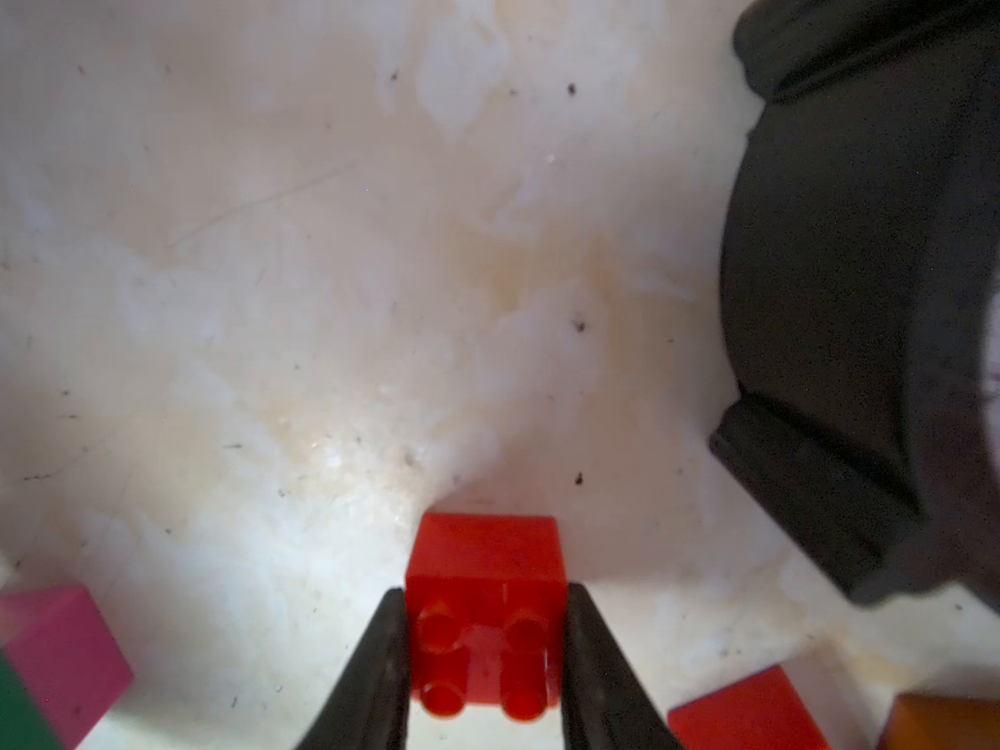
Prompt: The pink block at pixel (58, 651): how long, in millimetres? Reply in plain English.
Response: Somewhere around 36 millimetres.

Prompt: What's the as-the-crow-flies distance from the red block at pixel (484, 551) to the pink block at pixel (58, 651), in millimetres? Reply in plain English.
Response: About 112 millimetres apart.

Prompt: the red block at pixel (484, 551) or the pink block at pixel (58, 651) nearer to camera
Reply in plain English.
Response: That would be the red block.

